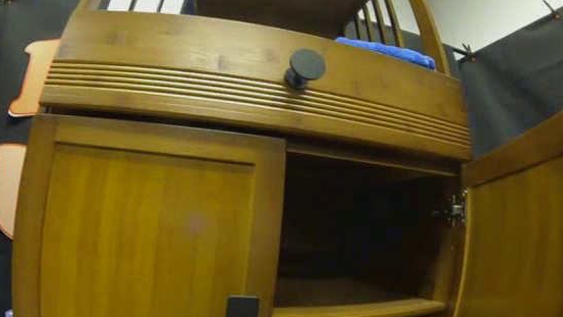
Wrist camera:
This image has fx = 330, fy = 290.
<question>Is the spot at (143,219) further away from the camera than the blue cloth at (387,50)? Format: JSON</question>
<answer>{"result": false}</answer>
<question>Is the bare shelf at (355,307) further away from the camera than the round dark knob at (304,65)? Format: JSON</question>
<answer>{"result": true}</answer>
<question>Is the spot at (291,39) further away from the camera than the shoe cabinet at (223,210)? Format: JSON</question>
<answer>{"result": true}</answer>
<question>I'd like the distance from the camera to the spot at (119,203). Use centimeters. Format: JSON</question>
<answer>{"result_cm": 29.0}</answer>
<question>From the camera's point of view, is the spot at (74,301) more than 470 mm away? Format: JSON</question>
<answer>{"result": false}</answer>
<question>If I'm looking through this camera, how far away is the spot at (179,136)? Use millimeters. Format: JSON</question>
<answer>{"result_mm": 315}</answer>
